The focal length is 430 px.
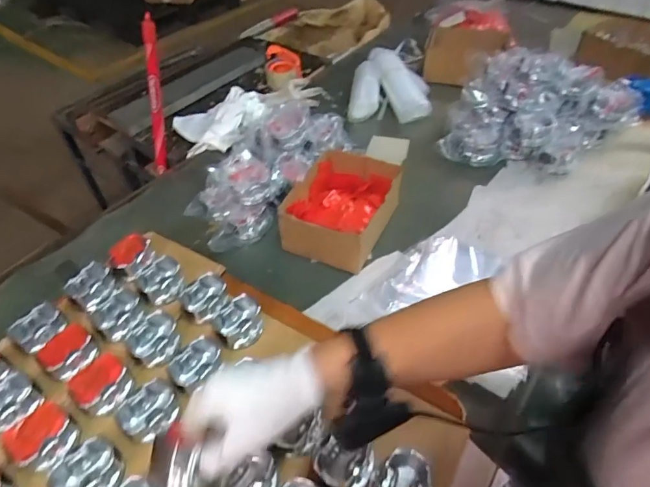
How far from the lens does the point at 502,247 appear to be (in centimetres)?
77.0

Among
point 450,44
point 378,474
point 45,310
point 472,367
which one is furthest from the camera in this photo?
point 450,44

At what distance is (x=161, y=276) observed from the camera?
2.258 feet

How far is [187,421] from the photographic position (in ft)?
1.213

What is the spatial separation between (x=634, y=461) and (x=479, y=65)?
98.0 cm

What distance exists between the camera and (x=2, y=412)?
529 mm

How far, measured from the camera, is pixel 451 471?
1.667ft

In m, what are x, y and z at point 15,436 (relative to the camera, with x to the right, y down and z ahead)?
(-0.366, 0.227, 0.503)

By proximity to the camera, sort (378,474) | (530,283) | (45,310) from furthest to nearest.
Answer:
(45,310) > (378,474) > (530,283)

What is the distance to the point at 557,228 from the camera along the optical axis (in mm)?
798

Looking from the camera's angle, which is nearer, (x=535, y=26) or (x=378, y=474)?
(x=378, y=474)

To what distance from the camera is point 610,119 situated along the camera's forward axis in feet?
2.930

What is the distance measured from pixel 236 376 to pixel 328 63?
1.040 m

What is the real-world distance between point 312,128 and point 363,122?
0.181 metres

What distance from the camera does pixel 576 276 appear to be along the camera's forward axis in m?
0.309

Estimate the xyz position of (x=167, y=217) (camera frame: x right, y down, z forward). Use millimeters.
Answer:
(-301, -49, 820)

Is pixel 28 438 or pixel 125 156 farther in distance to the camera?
pixel 125 156

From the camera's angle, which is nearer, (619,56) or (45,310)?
(45,310)

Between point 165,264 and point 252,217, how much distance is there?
16.6 centimetres

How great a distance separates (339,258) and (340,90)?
1.825 ft

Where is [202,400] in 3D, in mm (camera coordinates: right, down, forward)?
(-103, 133, 363)

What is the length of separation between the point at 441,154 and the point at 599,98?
328 mm

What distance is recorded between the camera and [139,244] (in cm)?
71.4
